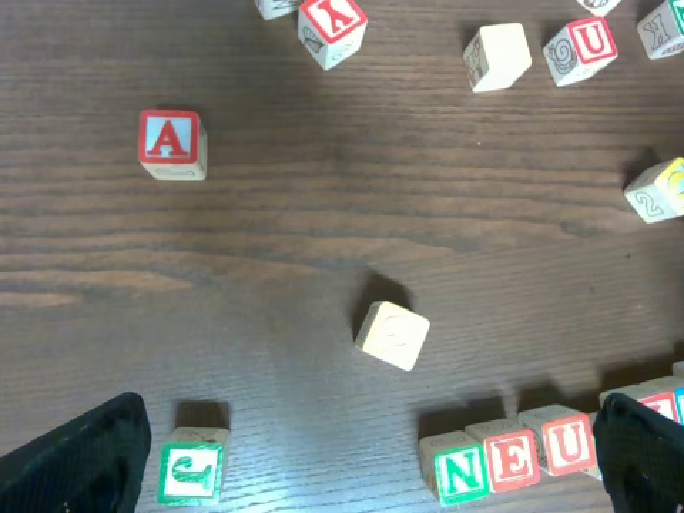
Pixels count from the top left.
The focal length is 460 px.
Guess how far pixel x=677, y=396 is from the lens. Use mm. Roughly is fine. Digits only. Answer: 267
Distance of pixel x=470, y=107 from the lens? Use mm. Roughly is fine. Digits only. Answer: 309
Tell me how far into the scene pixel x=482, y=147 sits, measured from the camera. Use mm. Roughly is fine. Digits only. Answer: 307
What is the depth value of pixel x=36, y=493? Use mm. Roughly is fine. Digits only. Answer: 71
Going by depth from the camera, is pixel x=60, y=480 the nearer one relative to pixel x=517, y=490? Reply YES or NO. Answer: YES.
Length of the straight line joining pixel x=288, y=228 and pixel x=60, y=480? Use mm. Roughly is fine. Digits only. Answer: 216
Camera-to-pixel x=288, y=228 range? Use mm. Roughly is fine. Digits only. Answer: 285
